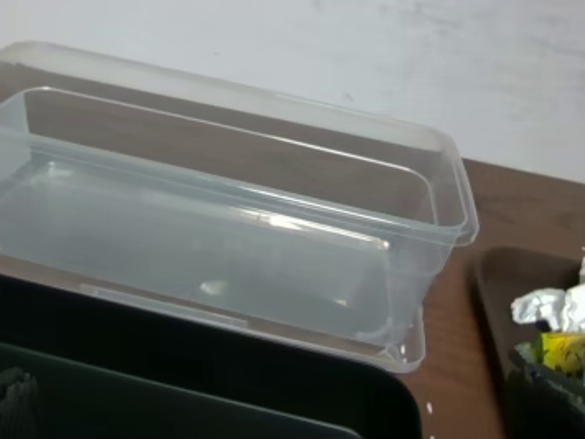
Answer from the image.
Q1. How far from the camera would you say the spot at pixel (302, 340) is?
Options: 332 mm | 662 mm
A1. 332 mm

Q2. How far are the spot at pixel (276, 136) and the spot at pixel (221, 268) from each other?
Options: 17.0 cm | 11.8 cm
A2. 11.8 cm

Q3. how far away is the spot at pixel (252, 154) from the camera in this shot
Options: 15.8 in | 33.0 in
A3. 15.8 in

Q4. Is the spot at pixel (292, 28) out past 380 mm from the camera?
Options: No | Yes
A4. Yes

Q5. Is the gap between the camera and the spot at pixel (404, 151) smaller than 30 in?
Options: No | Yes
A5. Yes

